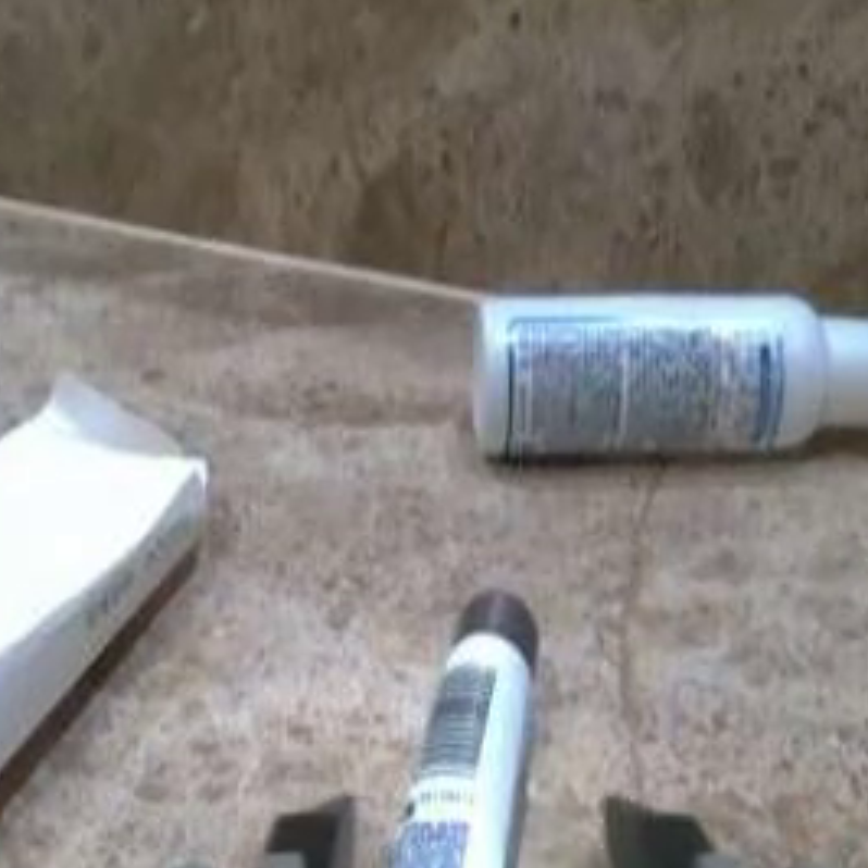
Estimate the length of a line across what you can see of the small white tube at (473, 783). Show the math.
Physical size ≈ 2.3 cm
Endpoints: (414, 774), (523, 791)
Size in the image = √((523 − 414)² + (791 − 774)²) = 110 px
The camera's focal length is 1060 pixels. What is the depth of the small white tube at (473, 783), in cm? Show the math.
Depth = focal length × physical size / size in the image = 1060 × 2.3 / 110 = 22.2 cm
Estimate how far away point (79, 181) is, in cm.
47.7
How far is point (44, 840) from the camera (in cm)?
22.9
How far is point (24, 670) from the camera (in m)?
0.234
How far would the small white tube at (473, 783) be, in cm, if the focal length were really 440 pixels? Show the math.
Depth = focal length × physical size / size in the image = 440 × 2.3 / 110 = 9.2 cm
